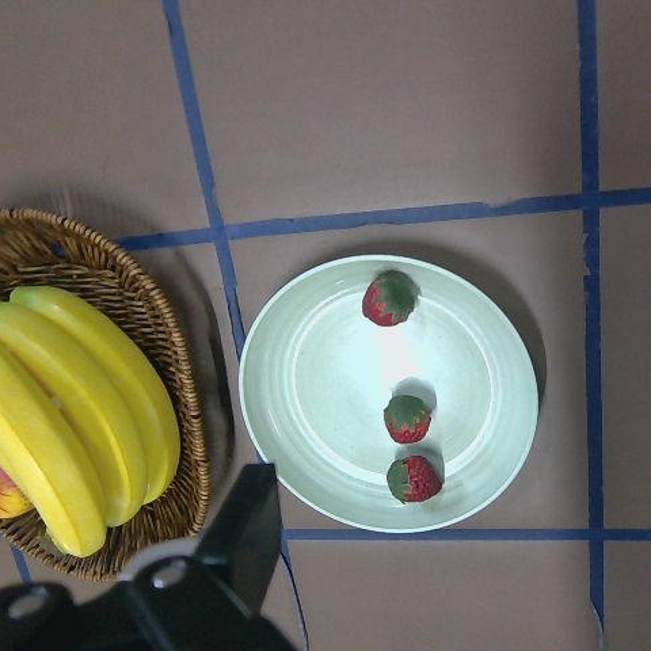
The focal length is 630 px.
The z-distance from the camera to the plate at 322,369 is 0.435m.
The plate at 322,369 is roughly 0.197m across.
